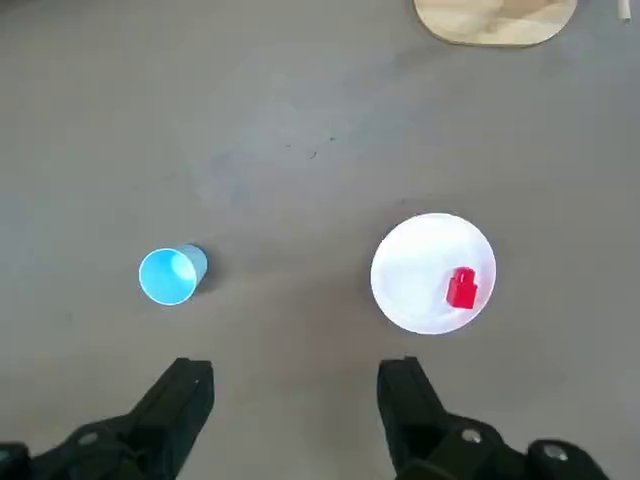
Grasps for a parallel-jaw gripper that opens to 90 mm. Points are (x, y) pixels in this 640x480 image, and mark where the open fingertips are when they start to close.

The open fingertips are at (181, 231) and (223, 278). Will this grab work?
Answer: No

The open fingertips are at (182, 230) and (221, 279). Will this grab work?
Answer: No

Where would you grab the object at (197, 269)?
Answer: [[175, 235], [214, 284]]

